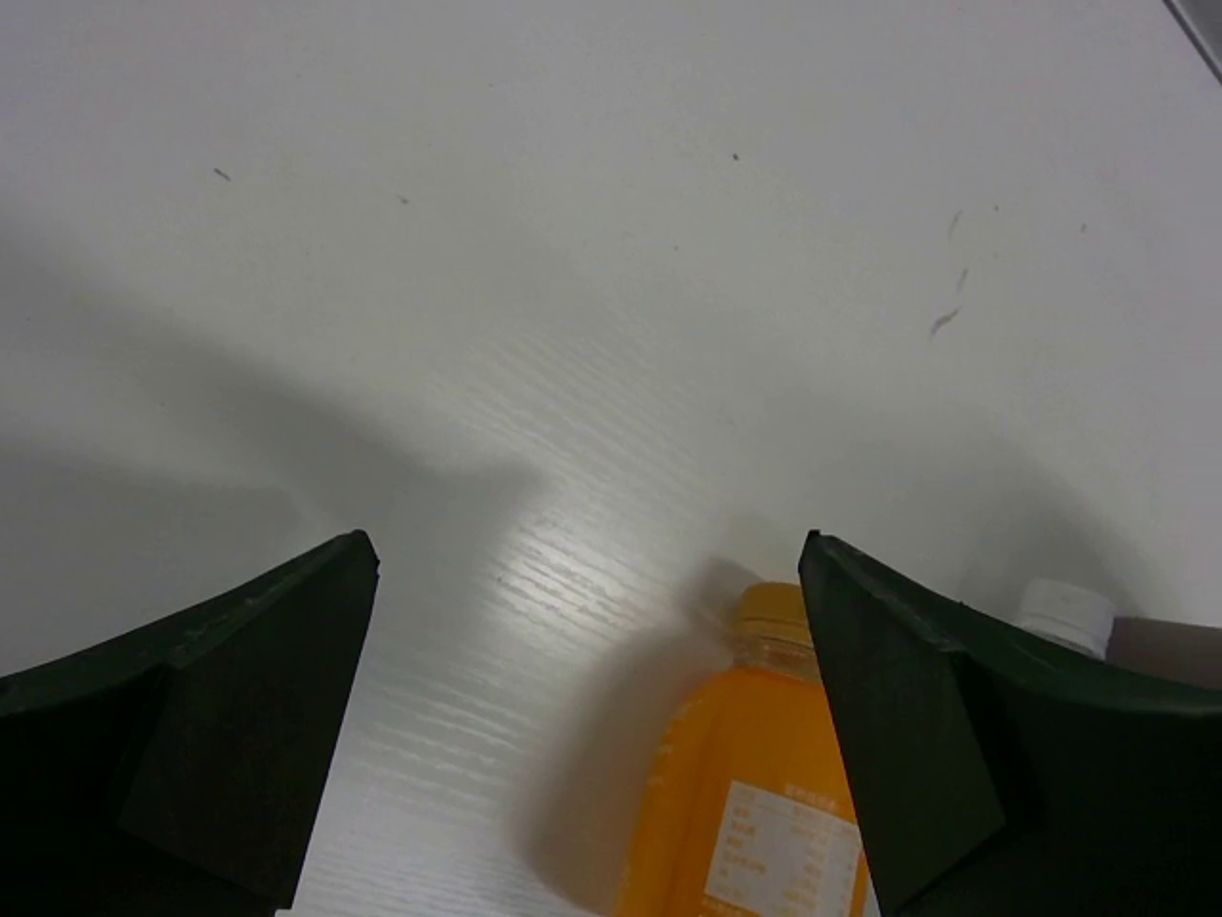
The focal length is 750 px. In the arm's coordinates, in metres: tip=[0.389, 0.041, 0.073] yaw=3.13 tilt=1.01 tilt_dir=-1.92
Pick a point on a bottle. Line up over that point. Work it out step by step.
Bottle: pixel (749, 822)
Where the gripper would land: (481, 538)
Error right in the image ≈ 0.052 m
Error up in the image ≈ -0.070 m
Image right, in the arm's axes = (cos(yaw), sin(yaw)) = (cos(3.13), sin(3.13)) = (-1.000, 0.012)
Image up, in the arm's axes = (-sin(yaw), cos(yaw)) = (-0.012, -1.000)
Move = error right × image right + error up × image up = 0.052 × (-1.000, 0.012) + (-0.070) × (-0.012, -1.000) = (-0.051, 0.071) m
New position = tip + move = (0.389, 0.041) + (-0.051, 0.071) = (0.338, 0.112) m
Distance to move = √((-0.051)² + 0.071²) = 0.087 m
Lined up to begin with (within 0.02 m)? 0.087 ≥ 0.02, so no
